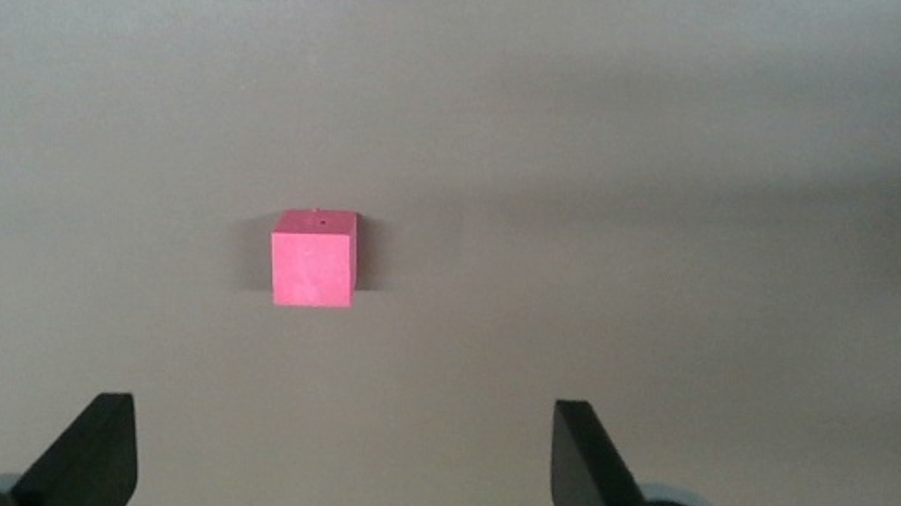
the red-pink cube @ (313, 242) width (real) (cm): 6
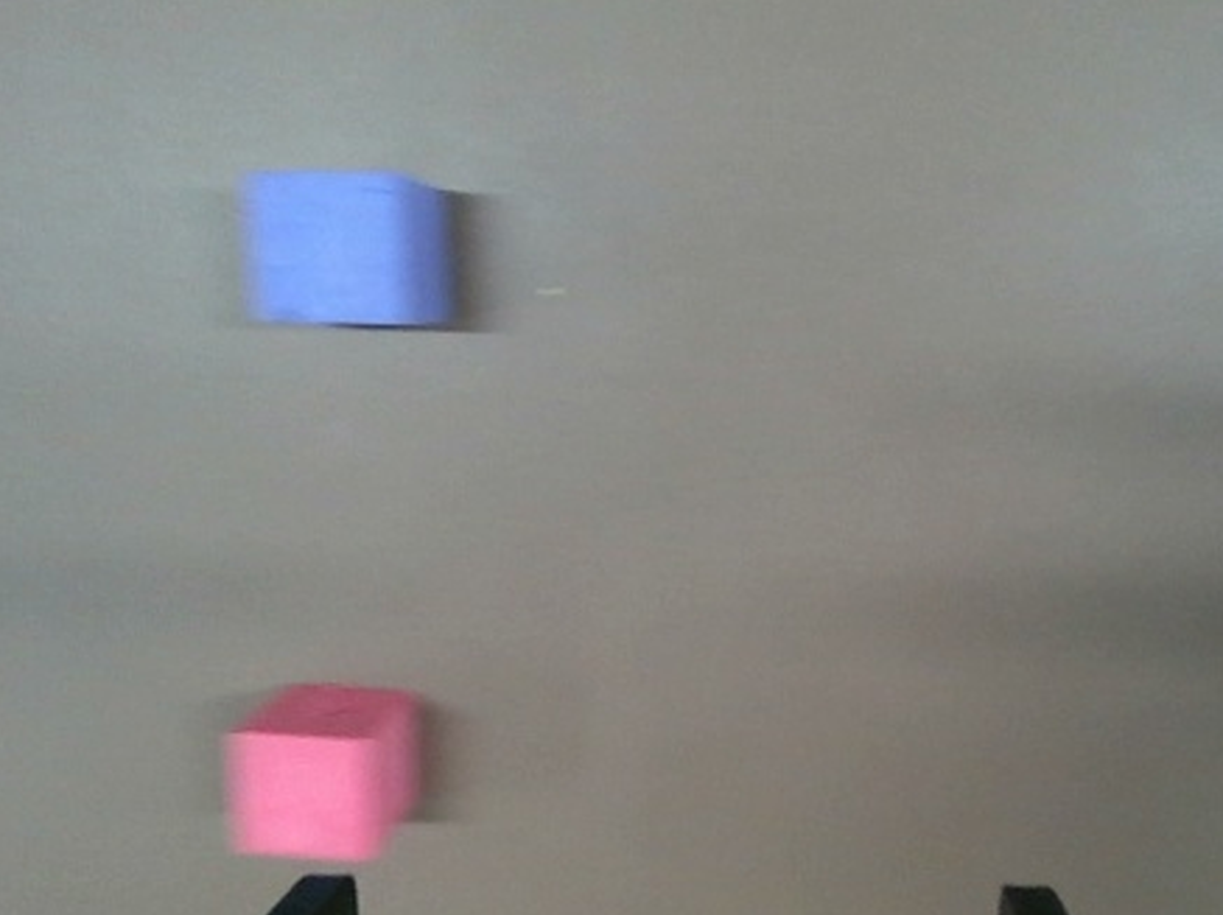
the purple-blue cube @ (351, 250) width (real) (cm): 8
